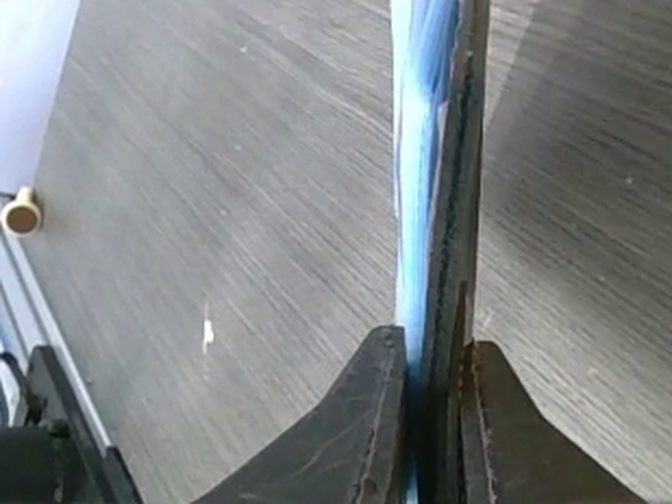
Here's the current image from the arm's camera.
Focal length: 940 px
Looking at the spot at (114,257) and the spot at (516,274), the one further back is the spot at (114,257).
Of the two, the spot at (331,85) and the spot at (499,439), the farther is the spot at (331,85).
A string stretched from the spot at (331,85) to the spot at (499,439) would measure 28 centimetres.
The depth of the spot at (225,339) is 41 centimetres.
